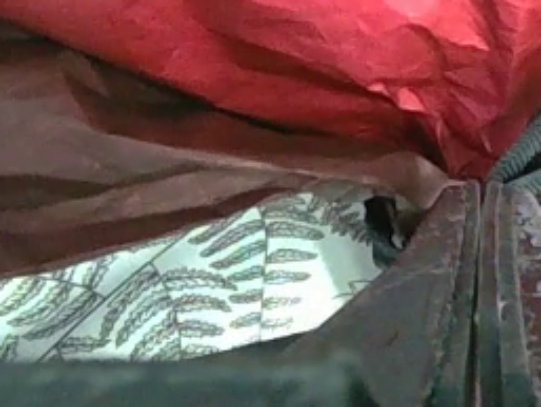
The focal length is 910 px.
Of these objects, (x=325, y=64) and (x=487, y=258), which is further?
(x=325, y=64)

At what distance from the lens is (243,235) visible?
0.214 m

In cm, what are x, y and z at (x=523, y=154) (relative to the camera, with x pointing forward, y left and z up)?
(14.6, -4.1, 0.8)

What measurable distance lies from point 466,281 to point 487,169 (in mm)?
62

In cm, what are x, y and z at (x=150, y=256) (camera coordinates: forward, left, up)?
(21.0, 2.4, -1.1)

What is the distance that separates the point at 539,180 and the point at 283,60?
0.156 feet

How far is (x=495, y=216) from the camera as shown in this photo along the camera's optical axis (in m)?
0.122

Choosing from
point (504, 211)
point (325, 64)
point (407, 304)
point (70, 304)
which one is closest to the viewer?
point (407, 304)

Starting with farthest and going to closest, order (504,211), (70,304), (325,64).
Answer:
(70,304)
(325,64)
(504,211)

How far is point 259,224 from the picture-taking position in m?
0.215

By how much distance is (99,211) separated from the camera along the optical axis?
16.1 cm

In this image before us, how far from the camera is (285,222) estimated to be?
8.51 inches

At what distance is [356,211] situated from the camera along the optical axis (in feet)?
0.722

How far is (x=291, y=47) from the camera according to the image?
0.495ft

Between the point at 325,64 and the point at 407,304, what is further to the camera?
the point at 325,64

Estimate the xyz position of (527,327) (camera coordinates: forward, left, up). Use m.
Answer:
(0.083, -0.024, -0.012)

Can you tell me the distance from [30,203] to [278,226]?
68mm

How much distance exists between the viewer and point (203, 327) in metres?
0.213

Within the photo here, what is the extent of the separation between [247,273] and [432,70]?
78 mm

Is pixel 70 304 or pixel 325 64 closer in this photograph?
pixel 325 64

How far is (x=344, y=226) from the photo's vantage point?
22.0 centimetres
